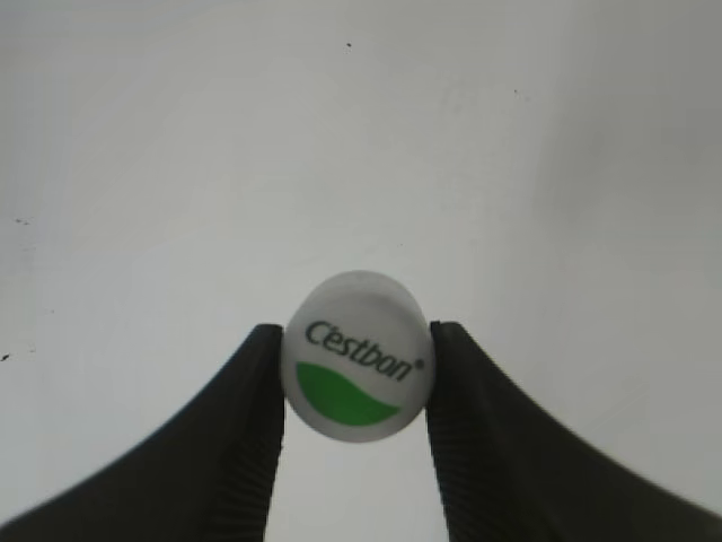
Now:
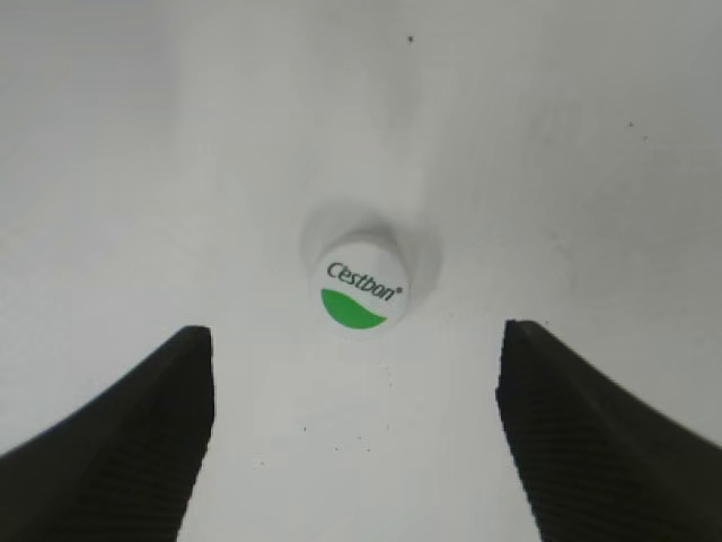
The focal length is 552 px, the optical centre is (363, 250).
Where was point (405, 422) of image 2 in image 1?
hidden
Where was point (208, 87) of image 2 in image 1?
[194, 93]
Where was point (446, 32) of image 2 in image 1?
[366, 36]
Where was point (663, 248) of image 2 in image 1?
[544, 181]
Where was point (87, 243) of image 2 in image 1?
[113, 221]
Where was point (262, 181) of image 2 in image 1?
[242, 160]
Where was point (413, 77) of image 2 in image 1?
[346, 71]
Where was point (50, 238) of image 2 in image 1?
[84, 220]
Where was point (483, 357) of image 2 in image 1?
[422, 277]
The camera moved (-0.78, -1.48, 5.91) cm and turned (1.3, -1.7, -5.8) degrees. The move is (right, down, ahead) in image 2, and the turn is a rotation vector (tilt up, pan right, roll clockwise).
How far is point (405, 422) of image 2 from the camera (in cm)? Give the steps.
Match in image 1: hidden, so can't triangulate
Depth ≈ 19.1 cm
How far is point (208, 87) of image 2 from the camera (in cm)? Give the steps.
Match in image 1: (194, 93)
Lens distortion: small
Corrected for the turn = (194, 93) rotated by (-1.3, 1.7, 5.8) degrees = (229, 92)
Parallax in x = 229 − 208 = 21 px
Pixels from centre = 229 − 363 = -134 px
Depth = (focal length × move right − pixels from centre × move ahead) / parallax = (552 × (-0.78) − (-134) × 5.91) / 21 = (-430.56 − (-791.94)) / 21 = 361.38 / 21 = 17.2 cm
